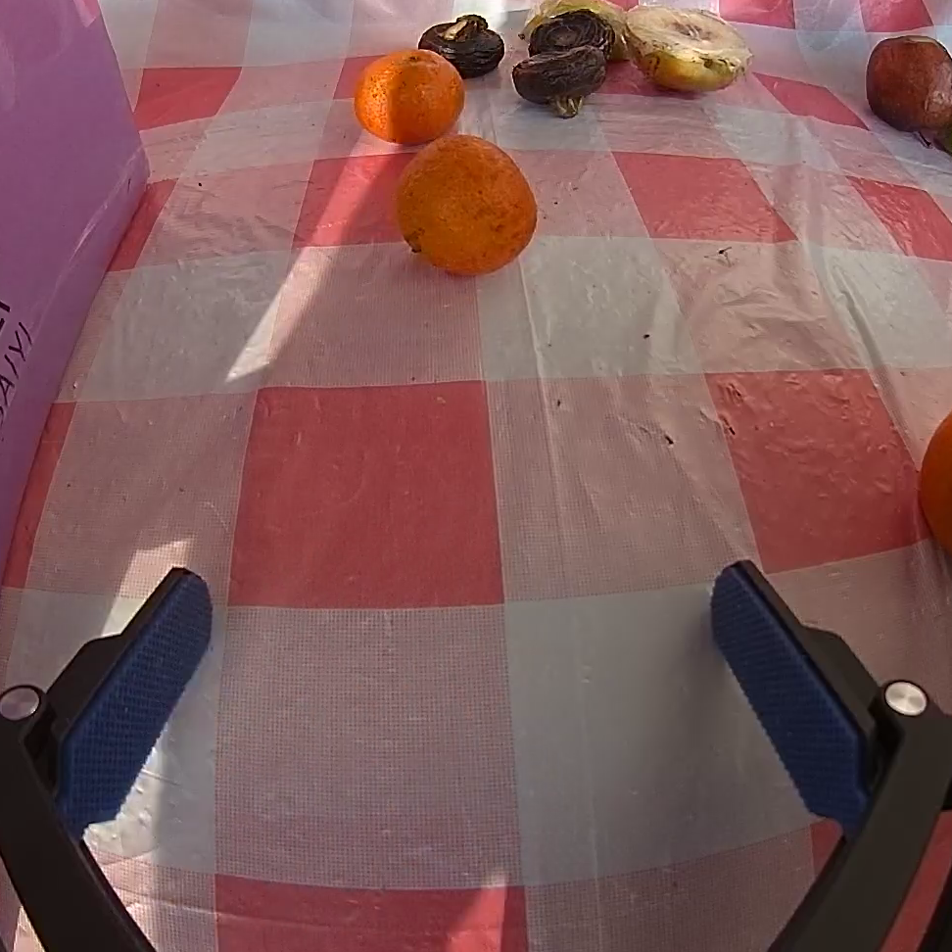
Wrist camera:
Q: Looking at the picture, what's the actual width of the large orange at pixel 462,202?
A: Looks like 3.6cm.
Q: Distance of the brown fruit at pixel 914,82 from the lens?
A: It's roughly 22.6cm from the lens.
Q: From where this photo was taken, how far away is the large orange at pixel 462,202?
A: Estimated at 14.2cm.
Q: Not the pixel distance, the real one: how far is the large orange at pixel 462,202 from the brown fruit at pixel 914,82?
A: Around 29.2cm.
